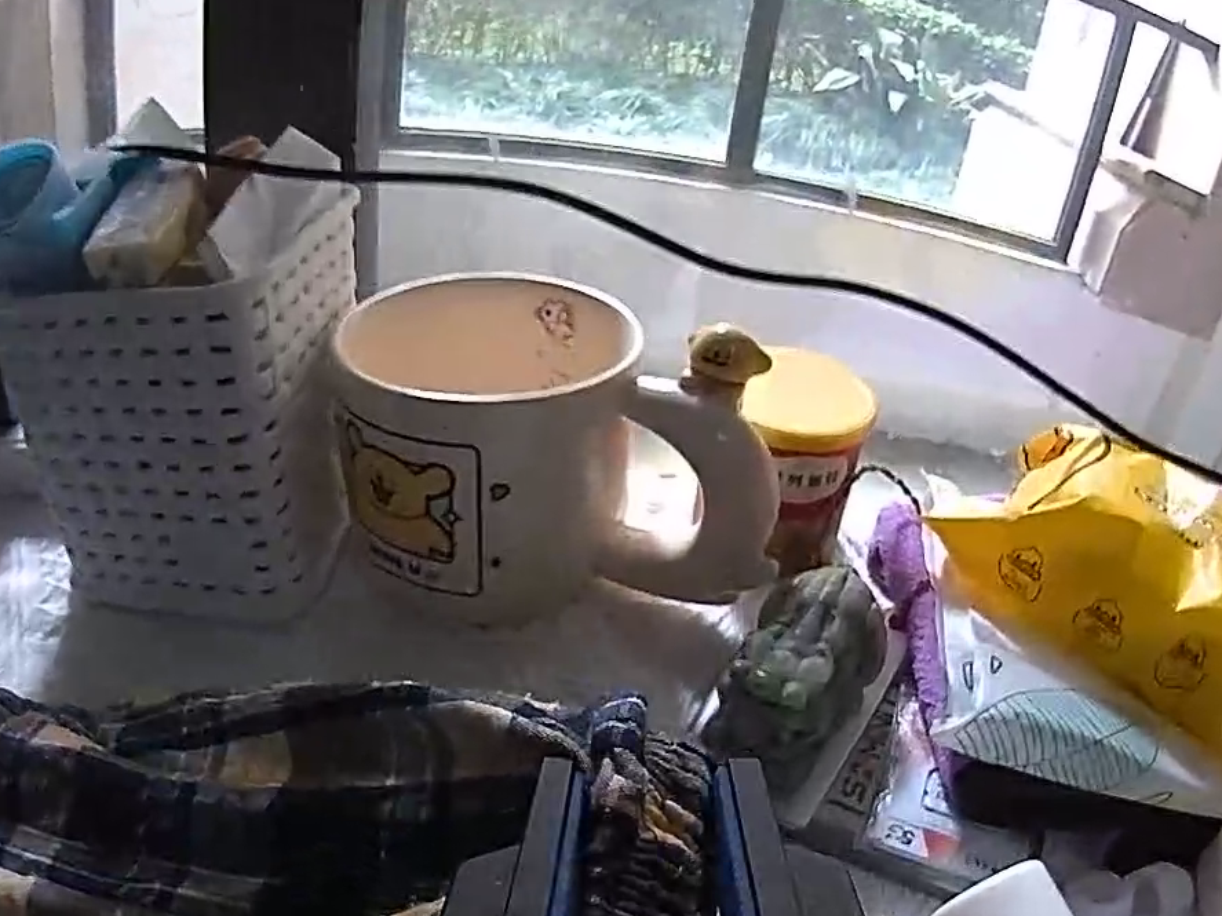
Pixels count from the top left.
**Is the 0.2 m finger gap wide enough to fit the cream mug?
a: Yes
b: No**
a

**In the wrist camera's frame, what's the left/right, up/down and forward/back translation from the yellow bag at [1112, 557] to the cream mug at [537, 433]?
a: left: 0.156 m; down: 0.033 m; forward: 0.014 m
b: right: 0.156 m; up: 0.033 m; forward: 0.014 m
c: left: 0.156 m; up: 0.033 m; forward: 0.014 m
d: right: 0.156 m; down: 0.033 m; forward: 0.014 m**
c

